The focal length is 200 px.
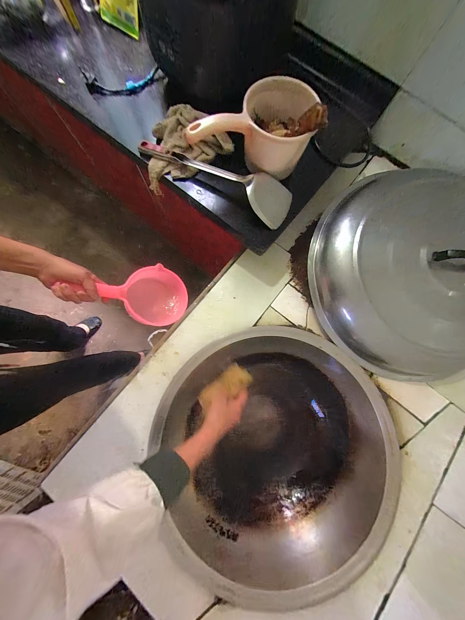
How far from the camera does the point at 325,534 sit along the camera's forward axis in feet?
1.47

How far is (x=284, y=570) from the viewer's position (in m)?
0.42

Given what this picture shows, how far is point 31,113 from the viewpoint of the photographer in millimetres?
660

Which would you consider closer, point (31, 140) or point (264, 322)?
point (264, 322)

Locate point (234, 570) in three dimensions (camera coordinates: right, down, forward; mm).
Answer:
(5, 542, 410)

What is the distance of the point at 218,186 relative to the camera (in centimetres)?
45.6

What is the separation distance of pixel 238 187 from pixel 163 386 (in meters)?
0.49

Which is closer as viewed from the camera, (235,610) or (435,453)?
(235,610)

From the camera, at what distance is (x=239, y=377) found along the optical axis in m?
0.50

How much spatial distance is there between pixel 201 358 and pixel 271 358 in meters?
0.22

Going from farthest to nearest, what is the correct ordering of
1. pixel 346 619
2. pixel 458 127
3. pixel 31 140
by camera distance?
pixel 31 140 → pixel 458 127 → pixel 346 619

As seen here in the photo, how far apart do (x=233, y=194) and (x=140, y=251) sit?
95.1 centimetres

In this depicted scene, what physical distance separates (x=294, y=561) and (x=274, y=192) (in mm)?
828

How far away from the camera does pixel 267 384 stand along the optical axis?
60.4 cm

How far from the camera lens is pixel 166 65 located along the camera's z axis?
0.47 m

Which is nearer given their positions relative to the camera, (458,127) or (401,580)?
(401,580)

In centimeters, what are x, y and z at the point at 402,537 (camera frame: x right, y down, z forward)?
(36.6, 49.2, 42.5)

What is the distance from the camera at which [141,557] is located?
0.39 metres

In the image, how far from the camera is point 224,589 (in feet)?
1.28

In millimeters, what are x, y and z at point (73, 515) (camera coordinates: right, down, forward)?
(-193, 249, 239)

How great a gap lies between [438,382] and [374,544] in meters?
0.38

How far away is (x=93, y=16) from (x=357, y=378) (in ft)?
3.84

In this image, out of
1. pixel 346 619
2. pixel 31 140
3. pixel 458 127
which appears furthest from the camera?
pixel 31 140
